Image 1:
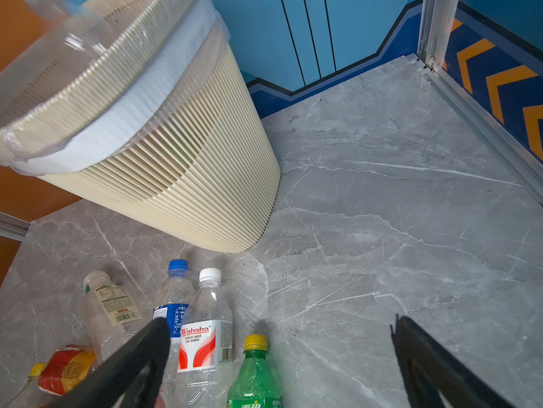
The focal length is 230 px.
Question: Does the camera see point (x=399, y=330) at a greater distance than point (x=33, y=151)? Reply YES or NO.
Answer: NO

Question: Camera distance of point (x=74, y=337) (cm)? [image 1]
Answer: 45.8 centimeters

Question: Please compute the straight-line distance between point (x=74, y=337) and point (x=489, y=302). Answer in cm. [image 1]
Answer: 66.7 centimeters

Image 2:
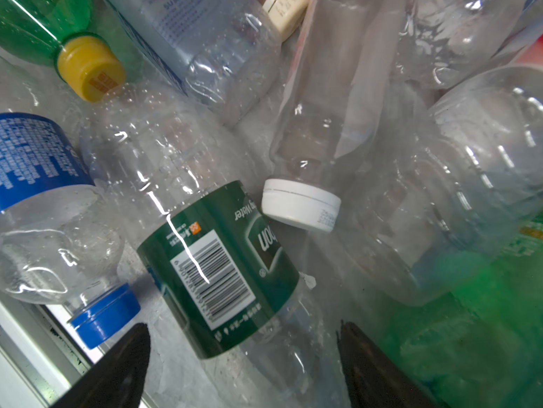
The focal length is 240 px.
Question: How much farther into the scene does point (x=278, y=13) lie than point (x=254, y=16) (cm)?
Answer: 2.4 centimeters

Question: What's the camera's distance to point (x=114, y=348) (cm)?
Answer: 7.3 centimeters

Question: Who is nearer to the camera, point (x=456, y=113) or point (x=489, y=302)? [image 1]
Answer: Point (x=489, y=302)

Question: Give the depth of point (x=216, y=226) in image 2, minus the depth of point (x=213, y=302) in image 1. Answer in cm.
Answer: -22.9 centimeters

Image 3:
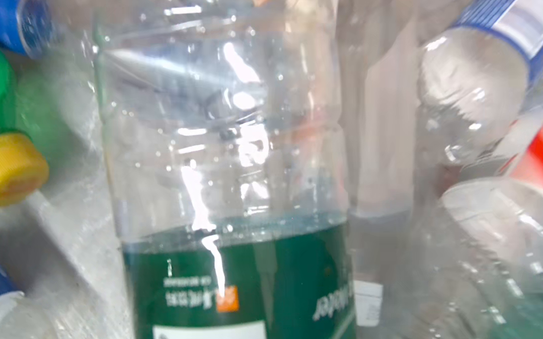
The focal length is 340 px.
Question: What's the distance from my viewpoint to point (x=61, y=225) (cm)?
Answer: 17.7 centimeters

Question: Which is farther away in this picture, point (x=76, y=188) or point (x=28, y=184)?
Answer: Point (x=76, y=188)

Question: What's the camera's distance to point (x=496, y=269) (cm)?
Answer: 15.0 centimeters

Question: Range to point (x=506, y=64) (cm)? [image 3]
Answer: 17.6 centimeters

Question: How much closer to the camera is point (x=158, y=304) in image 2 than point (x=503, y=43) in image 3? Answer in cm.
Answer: 2.9 centimeters

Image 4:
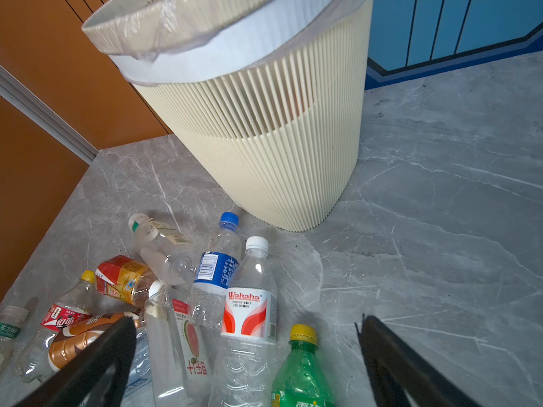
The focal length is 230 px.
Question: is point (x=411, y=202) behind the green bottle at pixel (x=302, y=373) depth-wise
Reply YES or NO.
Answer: YES

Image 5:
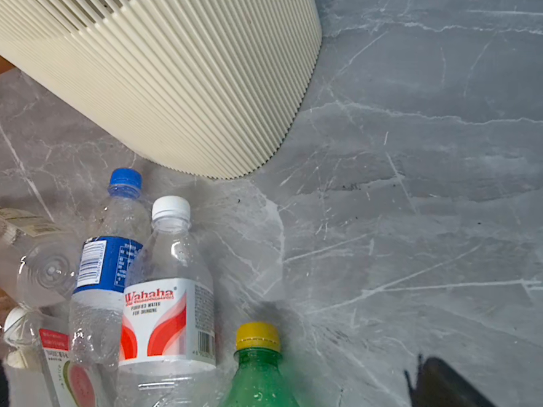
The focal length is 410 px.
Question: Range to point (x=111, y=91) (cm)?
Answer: 26.1 centimeters

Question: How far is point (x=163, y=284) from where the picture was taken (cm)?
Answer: 28.9 centimeters

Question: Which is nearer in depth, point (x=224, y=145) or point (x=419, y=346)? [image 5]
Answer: Point (x=419, y=346)

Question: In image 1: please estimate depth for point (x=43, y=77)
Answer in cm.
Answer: 29.6 centimeters

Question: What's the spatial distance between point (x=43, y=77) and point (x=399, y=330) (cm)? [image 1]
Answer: 44.1 centimeters

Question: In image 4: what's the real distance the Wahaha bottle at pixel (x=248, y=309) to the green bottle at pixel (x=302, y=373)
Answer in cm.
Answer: 7.7 centimeters

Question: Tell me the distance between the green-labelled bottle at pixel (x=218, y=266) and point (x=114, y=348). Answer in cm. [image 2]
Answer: 4.3 centimeters

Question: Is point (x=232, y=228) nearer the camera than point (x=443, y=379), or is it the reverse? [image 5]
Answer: Point (x=443, y=379)

